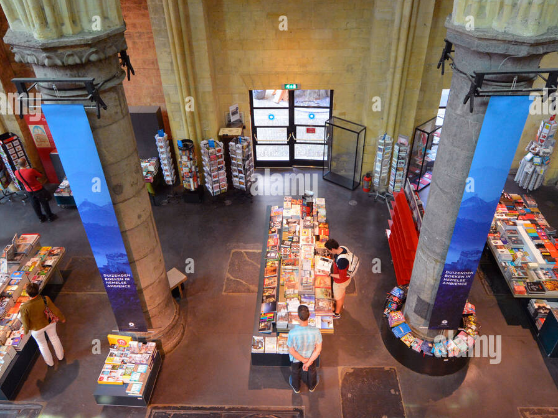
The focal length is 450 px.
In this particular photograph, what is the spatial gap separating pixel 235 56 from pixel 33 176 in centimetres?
644

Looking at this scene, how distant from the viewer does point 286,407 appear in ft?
25.9

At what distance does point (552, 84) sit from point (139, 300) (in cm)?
746

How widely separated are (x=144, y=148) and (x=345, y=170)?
253 inches

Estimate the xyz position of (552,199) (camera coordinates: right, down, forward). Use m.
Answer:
(8.15, -0.29, 13.20)

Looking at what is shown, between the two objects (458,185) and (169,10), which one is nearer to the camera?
(458,185)

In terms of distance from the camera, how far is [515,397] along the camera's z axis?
799 centimetres

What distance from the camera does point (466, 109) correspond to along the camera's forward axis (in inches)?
254

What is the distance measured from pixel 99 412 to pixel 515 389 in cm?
758

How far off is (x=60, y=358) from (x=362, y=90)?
1038 centimetres

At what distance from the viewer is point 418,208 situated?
33.9 ft

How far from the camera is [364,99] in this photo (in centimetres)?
1325

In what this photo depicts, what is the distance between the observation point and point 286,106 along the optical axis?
14111 millimetres

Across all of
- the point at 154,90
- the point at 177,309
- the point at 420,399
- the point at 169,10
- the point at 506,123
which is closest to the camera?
the point at 506,123

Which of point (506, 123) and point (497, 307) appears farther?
point (497, 307)

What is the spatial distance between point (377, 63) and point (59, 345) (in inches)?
405

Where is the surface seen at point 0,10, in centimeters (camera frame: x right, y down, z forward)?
(-798, -570, 1297)

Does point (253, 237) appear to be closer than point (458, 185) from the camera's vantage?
No

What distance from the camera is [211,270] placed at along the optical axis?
10994 mm

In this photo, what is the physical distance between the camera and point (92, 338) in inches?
370

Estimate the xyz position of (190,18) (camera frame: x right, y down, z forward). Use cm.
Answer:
(-230, -497, 1174)

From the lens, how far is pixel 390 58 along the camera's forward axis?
38.6ft

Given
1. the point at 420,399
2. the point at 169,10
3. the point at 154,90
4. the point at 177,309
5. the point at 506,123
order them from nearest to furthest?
the point at 506,123
the point at 420,399
the point at 177,309
the point at 169,10
the point at 154,90
